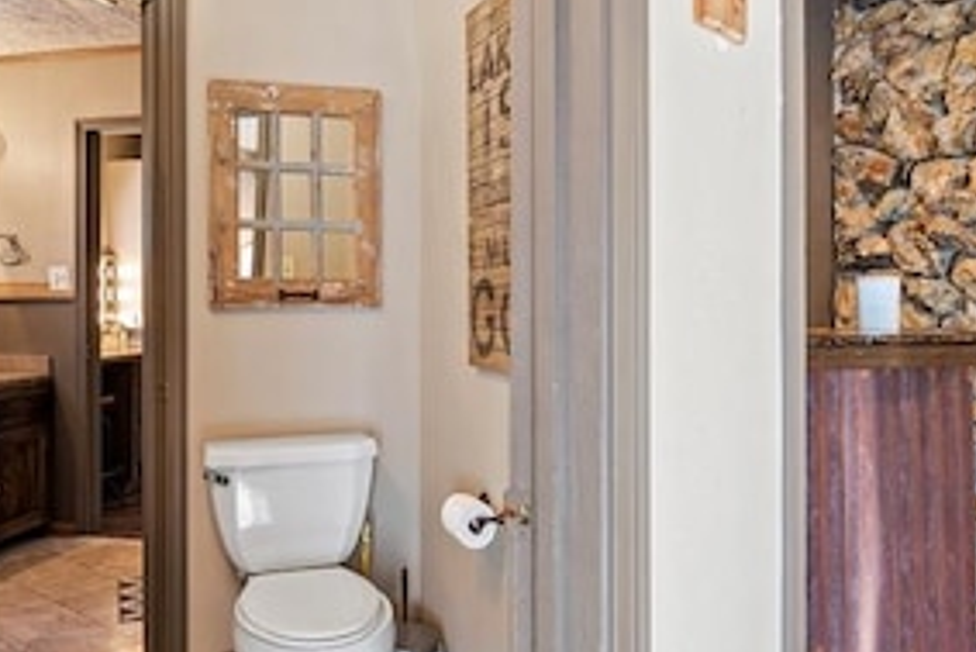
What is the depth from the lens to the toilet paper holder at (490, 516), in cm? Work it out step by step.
Edge pixels: (446, 496), (528, 525)
Real size across the view ≈ 12.1 cm
Size in pixels = √((528 - 446)² + (525 - 496)²) = 87 px
Focal length ≈ 880 px
Depth = focal length × real size / size in pixels = 880 × 12.1 / 87 = 122.4 cm
